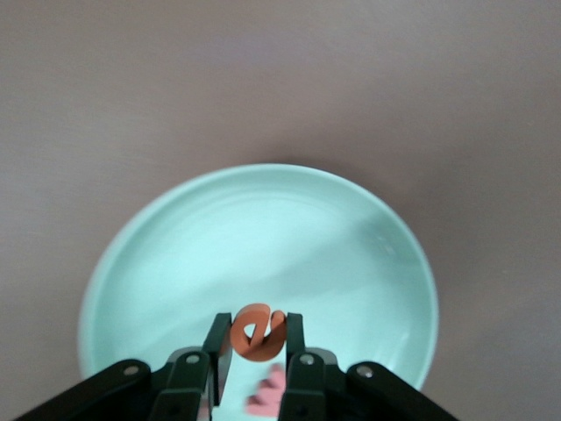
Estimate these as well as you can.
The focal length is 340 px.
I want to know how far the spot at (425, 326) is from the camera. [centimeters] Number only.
19.9
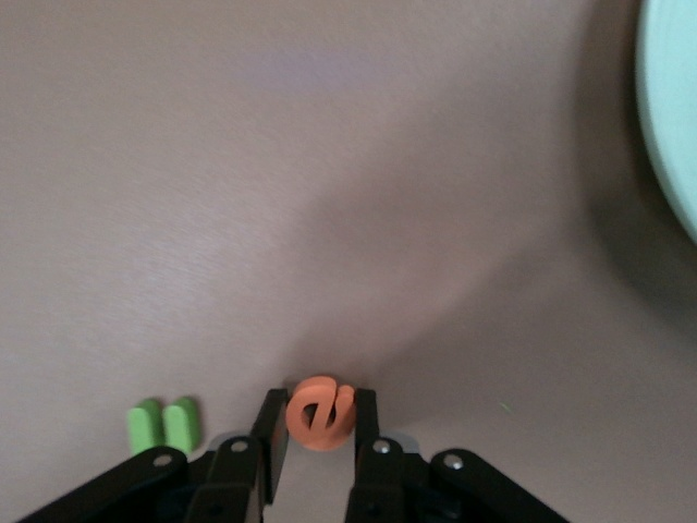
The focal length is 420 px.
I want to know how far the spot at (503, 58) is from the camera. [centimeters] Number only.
14.5
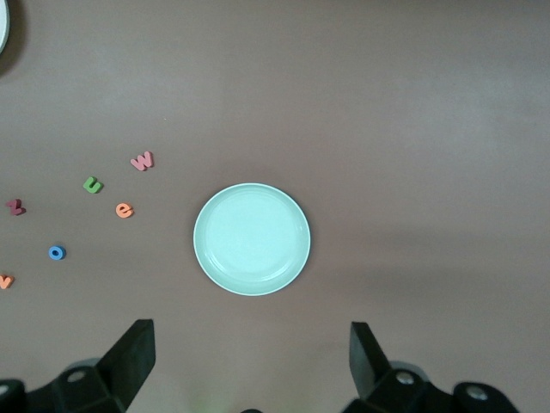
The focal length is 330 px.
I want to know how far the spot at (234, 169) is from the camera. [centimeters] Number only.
56.5
